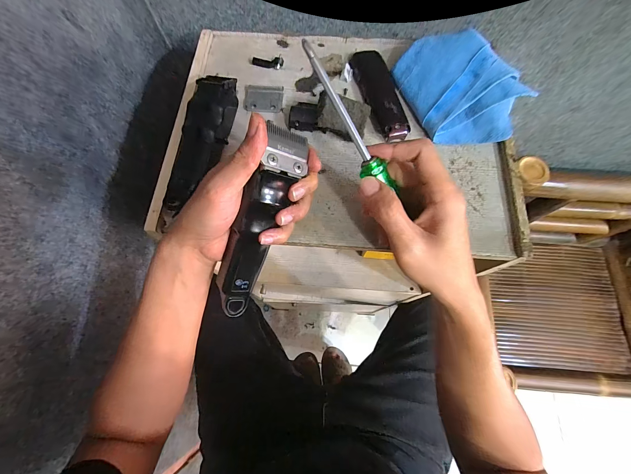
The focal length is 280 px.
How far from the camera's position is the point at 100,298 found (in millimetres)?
416

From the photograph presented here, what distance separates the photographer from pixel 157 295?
0.270 m

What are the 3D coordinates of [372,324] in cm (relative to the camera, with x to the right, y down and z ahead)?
(22.9, 35.3, 112.7)

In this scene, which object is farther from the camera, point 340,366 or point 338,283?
point 340,366

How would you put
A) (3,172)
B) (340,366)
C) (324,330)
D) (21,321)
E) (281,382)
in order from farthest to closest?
1. (324,330)
2. (340,366)
3. (281,382)
4. (21,321)
5. (3,172)

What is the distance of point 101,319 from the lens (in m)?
0.420

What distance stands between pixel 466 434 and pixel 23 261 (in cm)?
53.2

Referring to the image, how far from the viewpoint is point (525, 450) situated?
303 mm

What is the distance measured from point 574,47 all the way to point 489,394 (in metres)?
0.495

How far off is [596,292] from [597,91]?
689mm

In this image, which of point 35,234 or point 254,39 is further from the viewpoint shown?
point 254,39

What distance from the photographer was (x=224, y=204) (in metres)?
0.222

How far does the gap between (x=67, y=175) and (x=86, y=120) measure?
0.082 metres

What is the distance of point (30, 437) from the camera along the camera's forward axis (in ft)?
1.053

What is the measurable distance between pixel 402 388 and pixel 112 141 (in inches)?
25.32

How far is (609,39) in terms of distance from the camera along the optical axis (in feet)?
1.294

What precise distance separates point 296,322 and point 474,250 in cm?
93.5

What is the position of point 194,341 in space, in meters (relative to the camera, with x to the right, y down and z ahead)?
(-0.138, 0.120, 0.321)

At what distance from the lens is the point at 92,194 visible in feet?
1.277

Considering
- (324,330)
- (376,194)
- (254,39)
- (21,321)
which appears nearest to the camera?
(376,194)

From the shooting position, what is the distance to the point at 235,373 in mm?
548

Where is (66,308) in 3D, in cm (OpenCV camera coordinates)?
(-32.1, 9.3, 36.1)

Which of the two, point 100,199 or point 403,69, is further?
point 100,199
